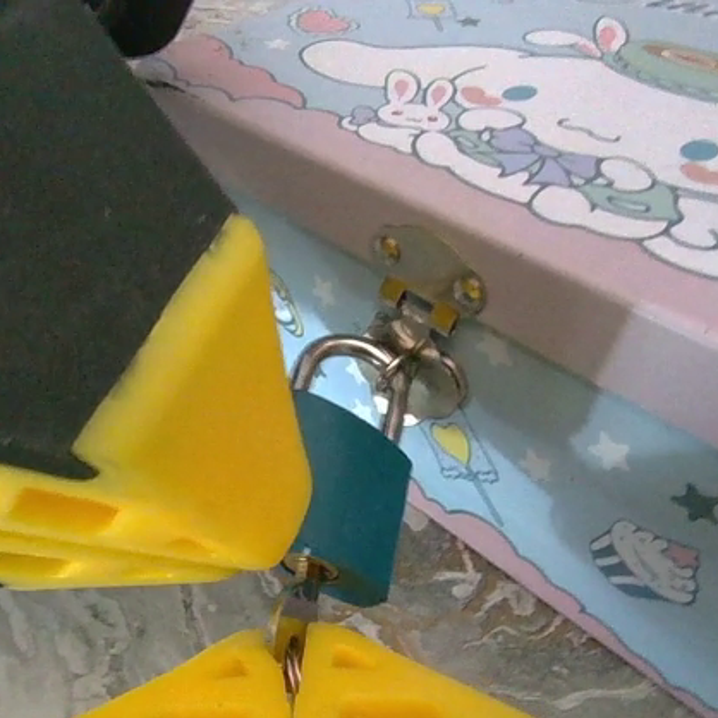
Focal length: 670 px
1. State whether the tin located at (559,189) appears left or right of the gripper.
Right
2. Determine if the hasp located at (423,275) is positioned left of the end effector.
No
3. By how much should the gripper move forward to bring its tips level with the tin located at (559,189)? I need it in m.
0.037 m
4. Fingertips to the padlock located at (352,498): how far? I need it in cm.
2.5 cm
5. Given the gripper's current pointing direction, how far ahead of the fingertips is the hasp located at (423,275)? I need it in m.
0.037 m
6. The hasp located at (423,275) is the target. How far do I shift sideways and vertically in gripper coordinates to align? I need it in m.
0.021 m to the right, then 0.046 m up
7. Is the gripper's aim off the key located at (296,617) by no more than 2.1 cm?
Yes
